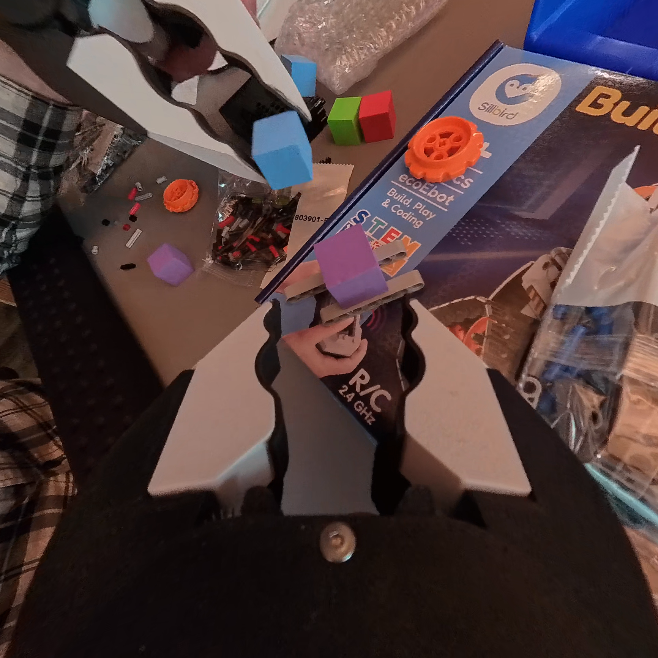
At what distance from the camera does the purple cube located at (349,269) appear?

5.3 in.

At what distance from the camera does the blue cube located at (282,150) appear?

6.3 in.

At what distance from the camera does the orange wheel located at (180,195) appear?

13.0 in.

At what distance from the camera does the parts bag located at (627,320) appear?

3.6 in.

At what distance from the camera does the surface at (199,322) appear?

11.1 in.

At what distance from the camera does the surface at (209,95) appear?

15.5 in.

